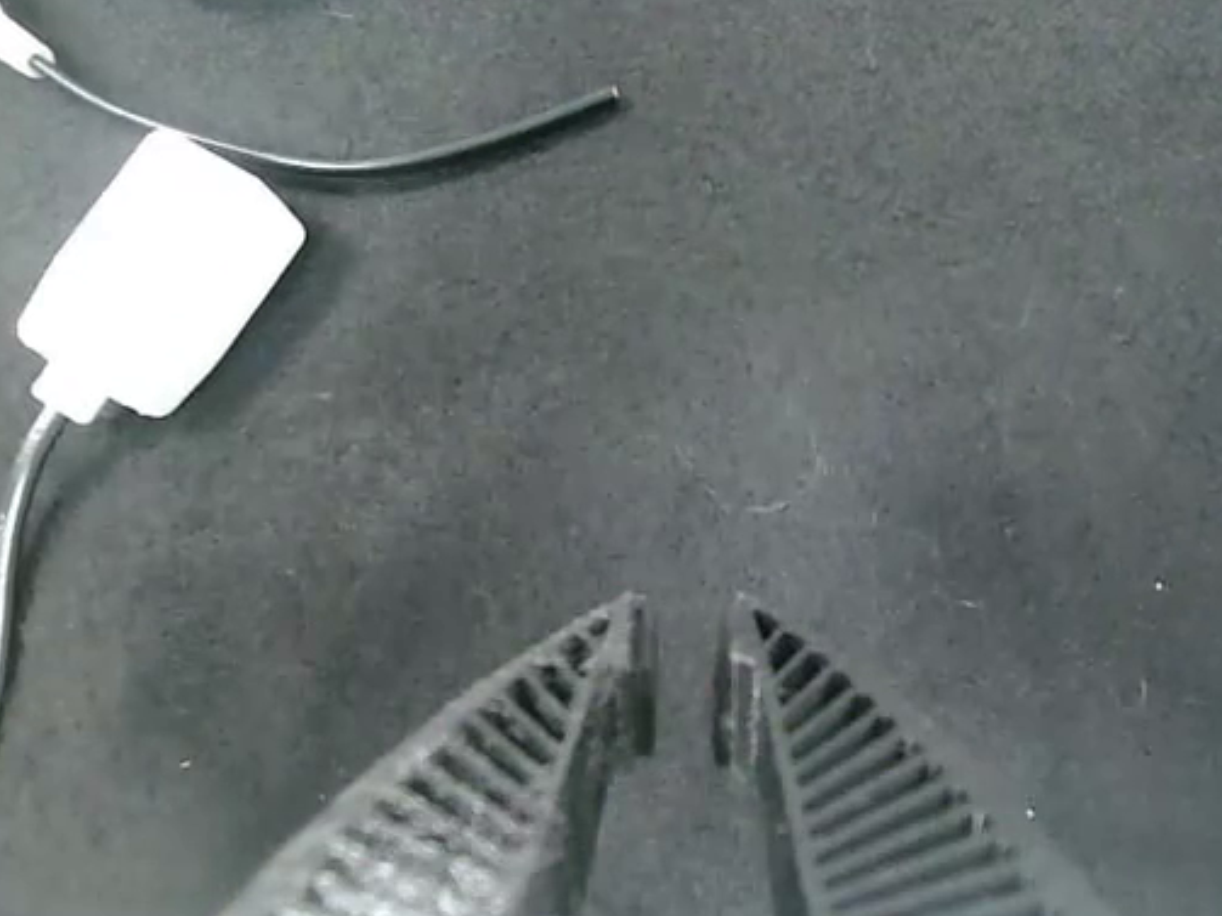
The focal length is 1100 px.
Operator: The white plug near 163,273 — how long is it? (in cm)
Robot: 5.6cm.
